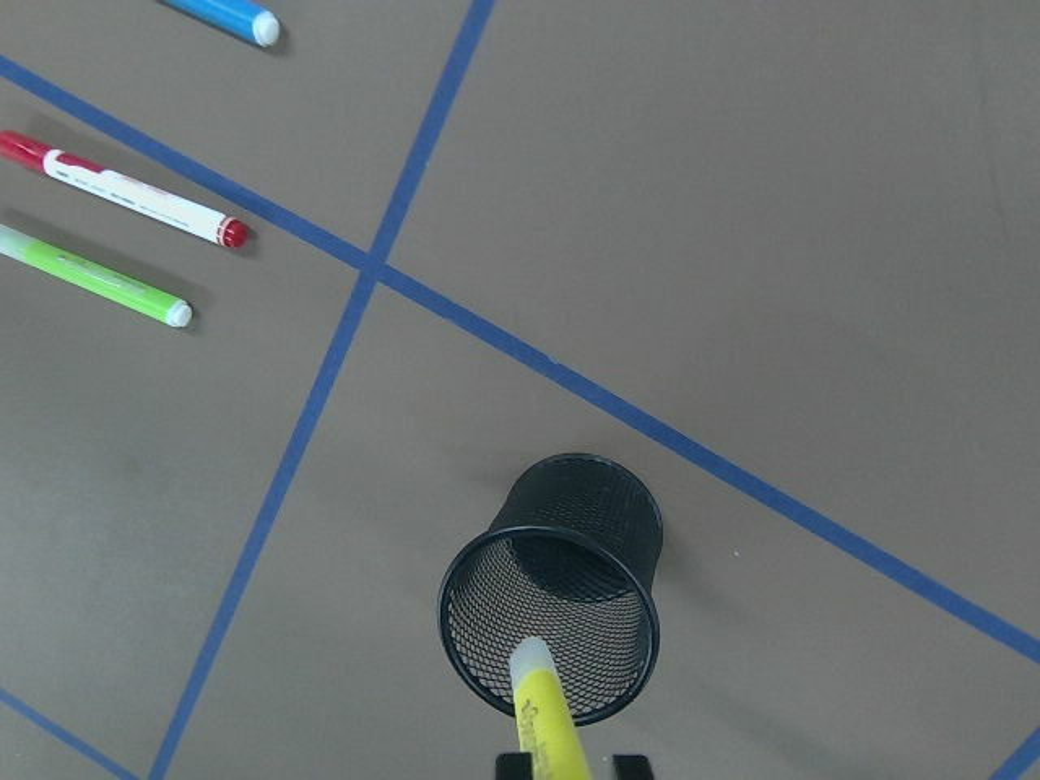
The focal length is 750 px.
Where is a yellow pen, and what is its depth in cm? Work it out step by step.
Location: (546, 730)
Endpoints: (517, 722), (568, 705)
Size in pixels = √((568 − 517)² + (722 − 705)²) = 54 px
Physical size ≈ 1.4 cm
Distance = focal length × physical size ÷ size in pixels = 750 × 1.4 ÷ 54 = 19.4 cm
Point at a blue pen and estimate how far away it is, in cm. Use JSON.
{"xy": [251, 28], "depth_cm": 35.1}
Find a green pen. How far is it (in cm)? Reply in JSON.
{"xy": [106, 283], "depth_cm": 40.6}
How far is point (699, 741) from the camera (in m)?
0.401
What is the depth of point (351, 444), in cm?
40.7
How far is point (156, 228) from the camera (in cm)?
40.3
